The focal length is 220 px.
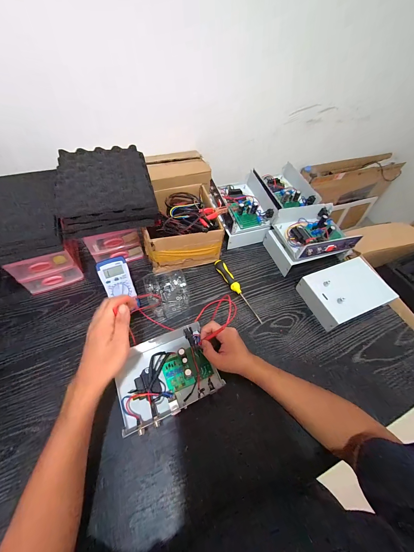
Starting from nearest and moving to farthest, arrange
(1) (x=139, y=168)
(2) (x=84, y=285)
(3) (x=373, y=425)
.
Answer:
(3) (x=373, y=425)
(1) (x=139, y=168)
(2) (x=84, y=285)

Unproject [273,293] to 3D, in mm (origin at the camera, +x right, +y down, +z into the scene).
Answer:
(187, 50, 619)

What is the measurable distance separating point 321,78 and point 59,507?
2116mm

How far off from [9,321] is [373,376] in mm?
872

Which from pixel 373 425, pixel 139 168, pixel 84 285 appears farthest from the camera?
pixel 84 285

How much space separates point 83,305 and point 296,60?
2.008m

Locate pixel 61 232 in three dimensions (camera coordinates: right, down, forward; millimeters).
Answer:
(-319, -96, 482)

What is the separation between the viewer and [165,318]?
559 millimetres

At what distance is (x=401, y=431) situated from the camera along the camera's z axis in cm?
146.6

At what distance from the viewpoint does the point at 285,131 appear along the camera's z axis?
1.424 m

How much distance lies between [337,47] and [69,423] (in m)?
2.039

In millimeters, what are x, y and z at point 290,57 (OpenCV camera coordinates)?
(576, -1504, 1516)

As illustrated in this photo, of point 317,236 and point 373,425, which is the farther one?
point 317,236

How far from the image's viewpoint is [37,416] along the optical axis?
1.432ft

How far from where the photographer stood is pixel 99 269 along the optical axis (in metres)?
0.519

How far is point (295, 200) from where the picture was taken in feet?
2.400

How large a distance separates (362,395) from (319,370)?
0.350 feet

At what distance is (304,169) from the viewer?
142.5 cm

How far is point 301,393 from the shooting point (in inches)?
17.29

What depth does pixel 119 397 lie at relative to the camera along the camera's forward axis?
44.7cm

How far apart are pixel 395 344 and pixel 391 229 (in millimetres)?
737

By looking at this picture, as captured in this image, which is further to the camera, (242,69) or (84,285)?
(242,69)

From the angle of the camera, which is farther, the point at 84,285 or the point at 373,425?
the point at 84,285
